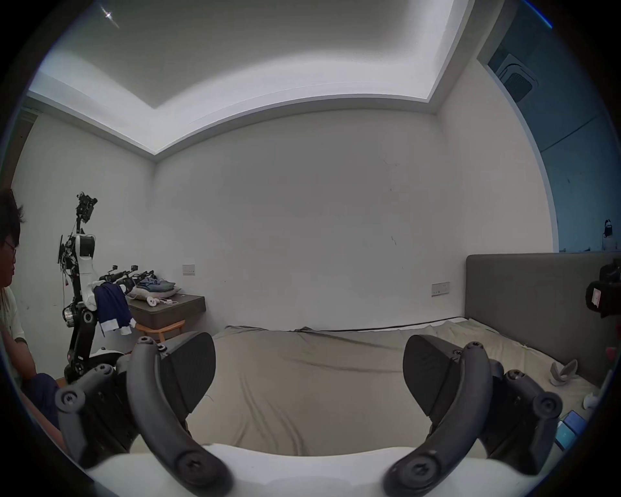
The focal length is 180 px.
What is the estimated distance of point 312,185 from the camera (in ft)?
4.483

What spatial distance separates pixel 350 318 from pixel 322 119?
168.4 cm

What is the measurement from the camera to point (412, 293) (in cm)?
124.1

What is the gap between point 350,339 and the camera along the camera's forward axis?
44.23 inches

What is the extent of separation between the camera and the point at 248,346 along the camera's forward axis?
3.470 feet

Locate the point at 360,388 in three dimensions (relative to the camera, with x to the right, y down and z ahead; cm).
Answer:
(20.9, 58.9, 61.4)

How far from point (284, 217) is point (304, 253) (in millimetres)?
311

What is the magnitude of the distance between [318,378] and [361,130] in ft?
5.770

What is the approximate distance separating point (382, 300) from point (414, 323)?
346mm

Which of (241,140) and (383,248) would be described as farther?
(241,140)

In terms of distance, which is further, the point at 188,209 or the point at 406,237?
the point at 188,209

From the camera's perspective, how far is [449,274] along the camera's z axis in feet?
3.906

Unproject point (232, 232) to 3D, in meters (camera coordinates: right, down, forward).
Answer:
(-0.665, -0.145, 1.458)

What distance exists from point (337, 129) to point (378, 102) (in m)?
0.484

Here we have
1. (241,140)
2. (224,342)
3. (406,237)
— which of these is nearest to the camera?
(224,342)

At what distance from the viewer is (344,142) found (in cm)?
133.5

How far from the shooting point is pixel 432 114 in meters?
1.210

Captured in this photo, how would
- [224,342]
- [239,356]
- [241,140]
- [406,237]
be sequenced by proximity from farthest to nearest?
1. [241,140]
2. [406,237]
3. [224,342]
4. [239,356]

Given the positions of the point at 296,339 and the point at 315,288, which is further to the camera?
the point at 315,288

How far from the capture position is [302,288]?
1.366 meters

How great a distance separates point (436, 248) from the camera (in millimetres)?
1217

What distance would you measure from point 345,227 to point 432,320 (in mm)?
1046

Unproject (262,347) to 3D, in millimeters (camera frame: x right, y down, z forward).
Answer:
(-313, 630, 1049)
